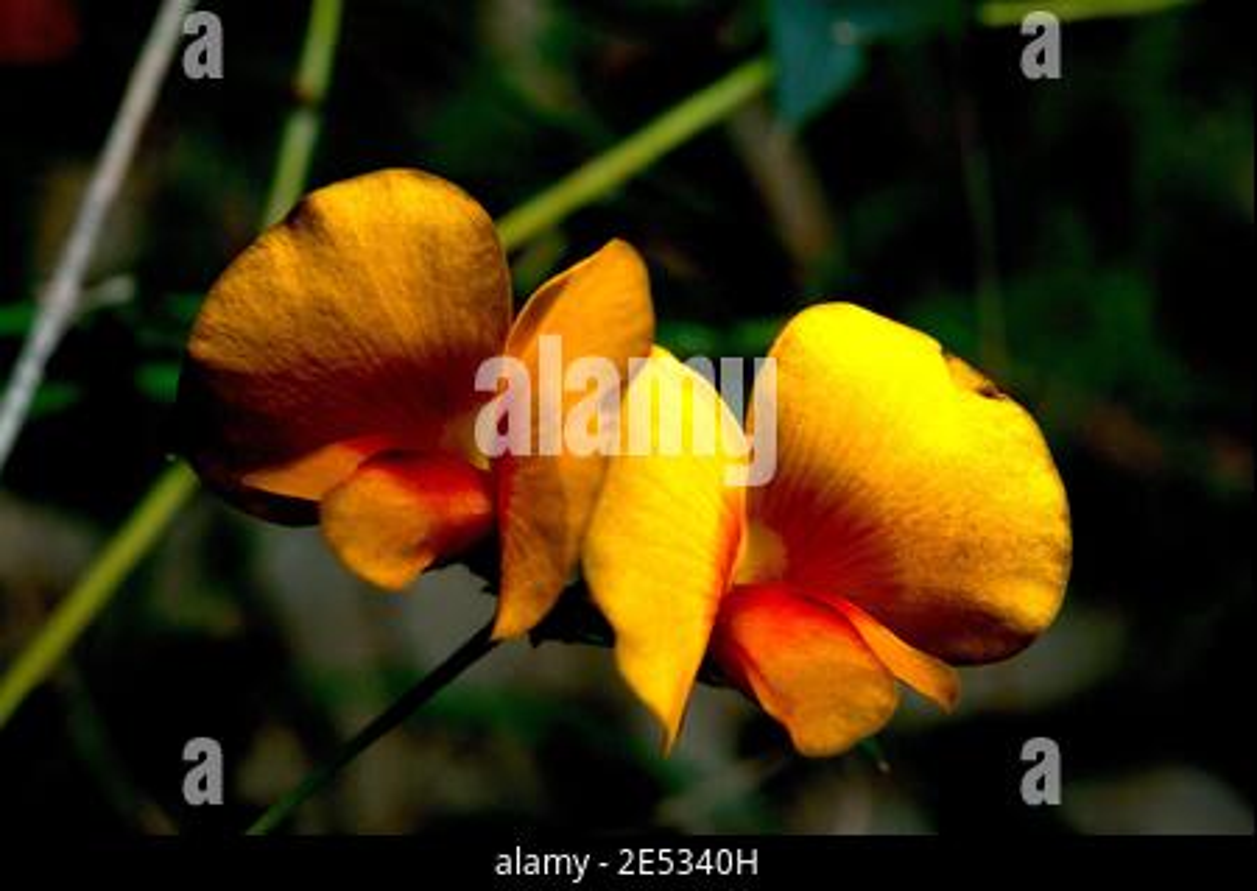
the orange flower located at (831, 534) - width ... 1.4 centimeters
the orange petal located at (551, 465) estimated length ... 1.1 centimeters
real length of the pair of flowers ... 2.6 centimeters
